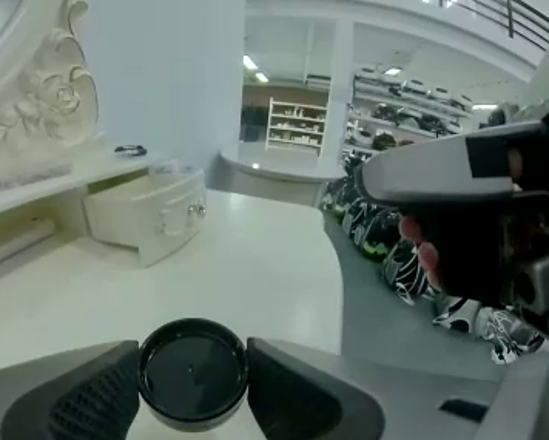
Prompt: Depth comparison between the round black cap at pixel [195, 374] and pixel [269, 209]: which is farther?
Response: Pixel [269, 209].

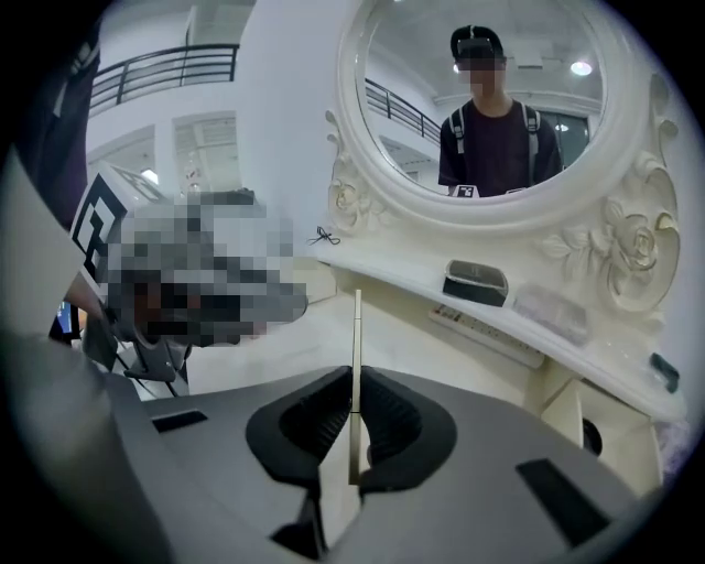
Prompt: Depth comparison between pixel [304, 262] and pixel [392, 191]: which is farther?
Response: Pixel [304, 262].

